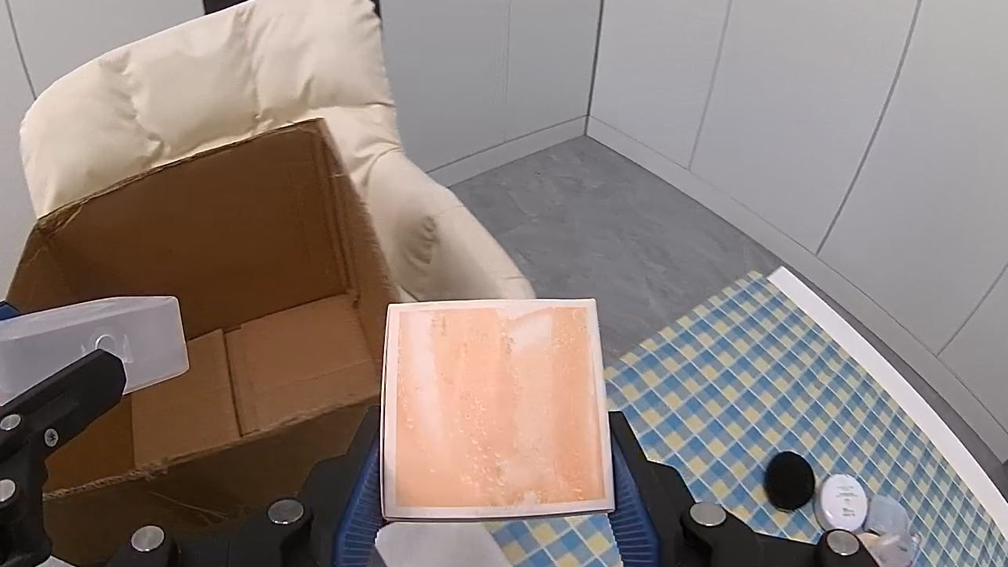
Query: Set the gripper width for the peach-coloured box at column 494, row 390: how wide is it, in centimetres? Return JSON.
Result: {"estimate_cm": 4.9}
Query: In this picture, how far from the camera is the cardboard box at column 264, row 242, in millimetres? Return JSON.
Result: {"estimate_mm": 427}
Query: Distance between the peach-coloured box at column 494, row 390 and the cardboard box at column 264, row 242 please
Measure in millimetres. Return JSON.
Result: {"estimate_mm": 398}
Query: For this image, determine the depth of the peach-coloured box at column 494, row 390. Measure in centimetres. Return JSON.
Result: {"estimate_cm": 10.4}
